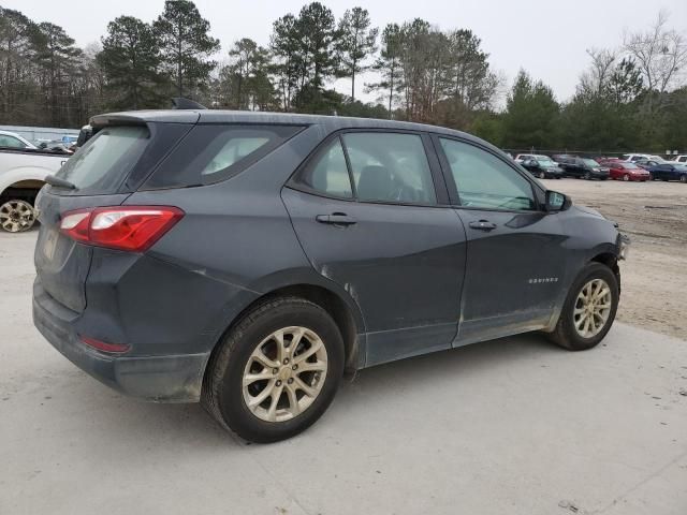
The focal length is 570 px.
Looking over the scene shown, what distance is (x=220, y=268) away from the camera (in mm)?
2652

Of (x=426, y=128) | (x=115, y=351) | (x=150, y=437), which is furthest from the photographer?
(x=426, y=128)

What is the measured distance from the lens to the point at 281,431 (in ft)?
9.82

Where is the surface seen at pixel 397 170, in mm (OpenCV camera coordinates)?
(331, -534, 3471)

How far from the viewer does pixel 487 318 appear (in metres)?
3.82

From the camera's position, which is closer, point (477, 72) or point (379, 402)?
point (379, 402)

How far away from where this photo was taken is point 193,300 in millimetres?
2617

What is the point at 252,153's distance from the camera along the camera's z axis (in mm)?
2916

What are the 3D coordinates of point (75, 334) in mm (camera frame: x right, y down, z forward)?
(-1252, 359, 2660)

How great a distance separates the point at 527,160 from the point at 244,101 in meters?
36.5

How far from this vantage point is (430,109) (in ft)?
181

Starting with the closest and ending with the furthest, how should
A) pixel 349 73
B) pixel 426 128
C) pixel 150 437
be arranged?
pixel 150 437 < pixel 426 128 < pixel 349 73

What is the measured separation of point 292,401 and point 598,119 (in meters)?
60.4

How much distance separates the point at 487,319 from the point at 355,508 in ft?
5.74

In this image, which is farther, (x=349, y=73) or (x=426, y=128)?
(x=349, y=73)

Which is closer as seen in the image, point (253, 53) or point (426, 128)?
point (426, 128)

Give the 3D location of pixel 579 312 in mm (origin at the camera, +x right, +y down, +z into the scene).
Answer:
(1859, 436, 4488)

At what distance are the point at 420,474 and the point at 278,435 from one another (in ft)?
2.48

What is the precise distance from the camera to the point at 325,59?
59.8 m

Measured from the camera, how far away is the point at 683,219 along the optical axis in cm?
1638

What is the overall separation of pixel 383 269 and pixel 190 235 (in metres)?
1.12

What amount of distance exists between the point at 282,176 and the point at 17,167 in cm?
760

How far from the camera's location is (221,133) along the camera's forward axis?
9.39ft
